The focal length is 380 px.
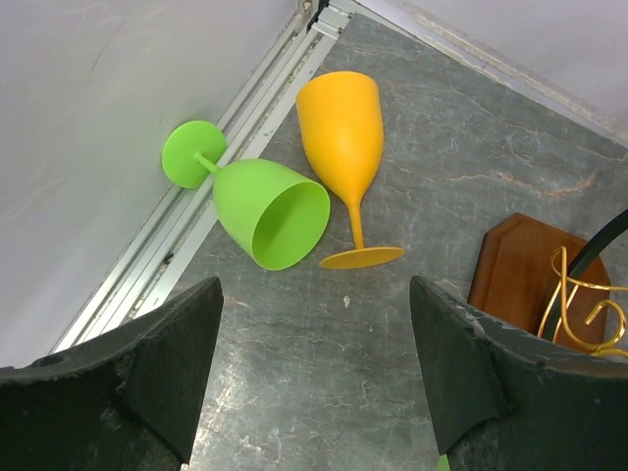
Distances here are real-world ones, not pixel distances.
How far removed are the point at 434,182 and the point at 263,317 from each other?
0.229m

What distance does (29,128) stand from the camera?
0.228 meters

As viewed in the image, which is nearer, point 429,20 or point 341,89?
point 341,89

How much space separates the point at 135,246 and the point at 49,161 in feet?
0.528

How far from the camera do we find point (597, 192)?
43.3 centimetres

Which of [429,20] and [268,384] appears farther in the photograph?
[429,20]

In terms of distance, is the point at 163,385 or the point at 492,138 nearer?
the point at 163,385

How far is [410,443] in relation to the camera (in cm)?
33.7

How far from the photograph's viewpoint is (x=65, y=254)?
1.046 ft

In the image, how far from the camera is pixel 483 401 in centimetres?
8.2

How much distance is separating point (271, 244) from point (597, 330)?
0.331m

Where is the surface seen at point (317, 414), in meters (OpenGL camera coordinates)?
(-0.002, -0.158, -0.335)

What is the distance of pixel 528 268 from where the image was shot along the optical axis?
0.379 m

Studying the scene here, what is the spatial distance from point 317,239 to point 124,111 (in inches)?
7.46

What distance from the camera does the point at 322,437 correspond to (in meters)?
0.330

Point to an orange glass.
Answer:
(341, 132)

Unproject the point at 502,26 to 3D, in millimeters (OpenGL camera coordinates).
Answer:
(205, 234, -424)

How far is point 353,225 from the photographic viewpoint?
1.138ft
